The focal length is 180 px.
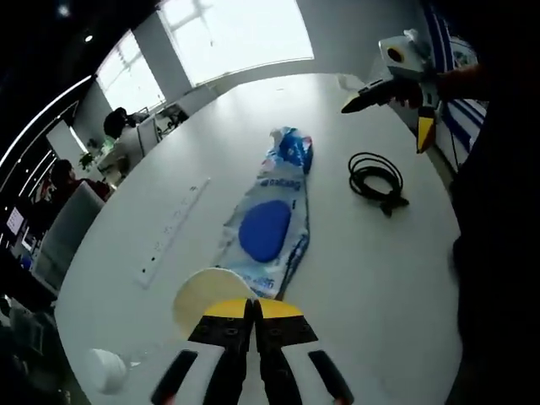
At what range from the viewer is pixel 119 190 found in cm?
69.5

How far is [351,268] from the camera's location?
0.22 m

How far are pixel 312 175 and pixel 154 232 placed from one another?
1.286 ft

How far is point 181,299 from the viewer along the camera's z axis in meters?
0.12

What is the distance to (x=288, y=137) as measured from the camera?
385mm

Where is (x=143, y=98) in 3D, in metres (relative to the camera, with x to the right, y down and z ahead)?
(-2.346, -2.279, 2.420)

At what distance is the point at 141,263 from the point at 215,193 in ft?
0.81

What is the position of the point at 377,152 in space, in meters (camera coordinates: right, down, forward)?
(0.274, -0.144, 0.342)

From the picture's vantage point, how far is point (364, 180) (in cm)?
30.4

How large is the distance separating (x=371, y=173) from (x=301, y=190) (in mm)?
157

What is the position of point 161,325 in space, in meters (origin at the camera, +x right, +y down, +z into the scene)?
(-0.176, 0.197, 0.232)

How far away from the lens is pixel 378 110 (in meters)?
0.48

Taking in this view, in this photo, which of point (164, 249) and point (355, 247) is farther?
point (164, 249)

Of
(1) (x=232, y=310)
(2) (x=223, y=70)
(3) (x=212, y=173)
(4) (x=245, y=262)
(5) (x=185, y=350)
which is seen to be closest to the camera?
(5) (x=185, y=350)

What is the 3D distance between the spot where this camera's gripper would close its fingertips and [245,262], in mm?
136

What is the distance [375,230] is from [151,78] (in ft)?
12.54

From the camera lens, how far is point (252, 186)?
345 mm

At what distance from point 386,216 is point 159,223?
19.43 inches

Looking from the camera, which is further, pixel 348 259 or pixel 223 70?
pixel 223 70

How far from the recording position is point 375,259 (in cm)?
21.1

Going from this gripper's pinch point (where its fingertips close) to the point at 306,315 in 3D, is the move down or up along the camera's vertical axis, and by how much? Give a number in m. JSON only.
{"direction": "down", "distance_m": 0.081}

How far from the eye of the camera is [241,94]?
1091 mm

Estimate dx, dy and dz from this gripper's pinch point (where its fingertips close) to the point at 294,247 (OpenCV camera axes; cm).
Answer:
(4.9, 0.0, 13.0)

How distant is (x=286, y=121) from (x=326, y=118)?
0.14m

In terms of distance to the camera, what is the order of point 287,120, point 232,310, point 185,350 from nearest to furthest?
point 185,350, point 232,310, point 287,120

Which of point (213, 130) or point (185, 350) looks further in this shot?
point (213, 130)

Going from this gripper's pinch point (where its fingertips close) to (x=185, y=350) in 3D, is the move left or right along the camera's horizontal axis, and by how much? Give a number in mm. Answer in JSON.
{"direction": "left", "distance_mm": 27}
